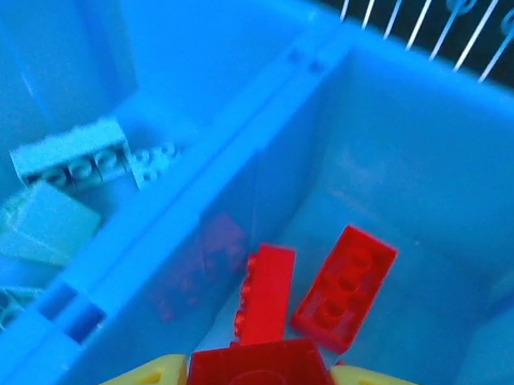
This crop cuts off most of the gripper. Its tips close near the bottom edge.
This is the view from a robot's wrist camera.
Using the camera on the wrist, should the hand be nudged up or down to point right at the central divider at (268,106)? up
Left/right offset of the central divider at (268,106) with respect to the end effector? right by 2 mm
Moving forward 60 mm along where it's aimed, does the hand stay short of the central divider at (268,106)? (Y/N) Y
